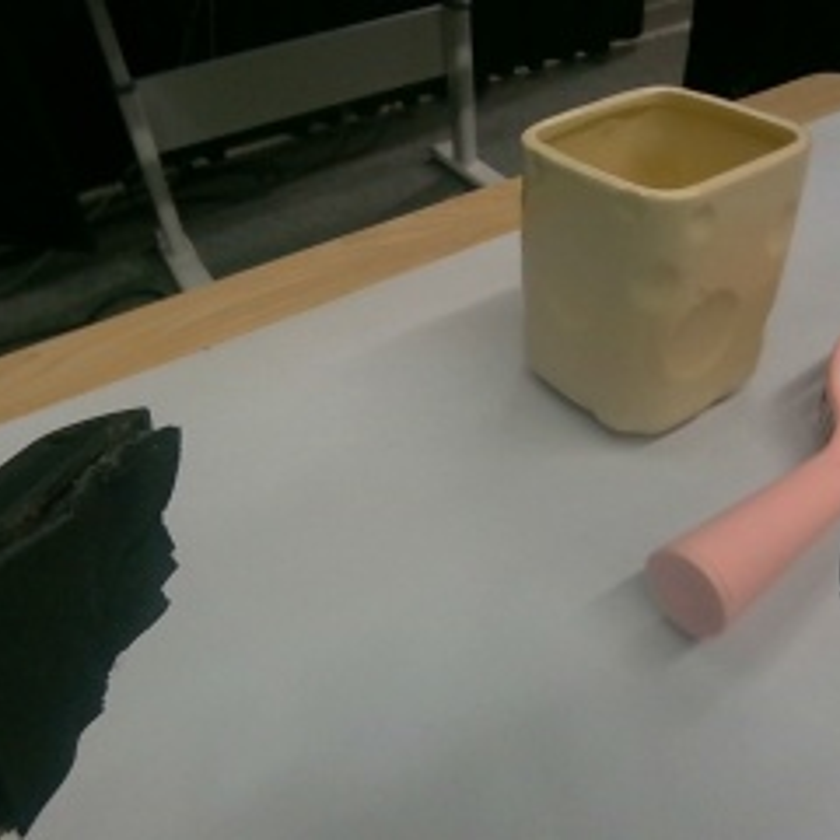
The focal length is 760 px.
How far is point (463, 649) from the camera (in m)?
0.25
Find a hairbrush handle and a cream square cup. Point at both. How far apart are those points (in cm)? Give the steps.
Hairbrush handle: at (719, 565), depth ~ 22.5 cm
Cream square cup: at (666, 232), depth ~ 24.8 cm
Difference in the image plane ~ 10.5 cm
Depth difference = 24.8 - 22.5 = 2.3 cm
Straight-line distance = sqrt(difference in the image plane**2 + depth difference**2) = sqrt(10.5**2 + 2.3**2) = 10.7 cm
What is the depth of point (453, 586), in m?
0.27
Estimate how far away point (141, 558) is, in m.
0.08
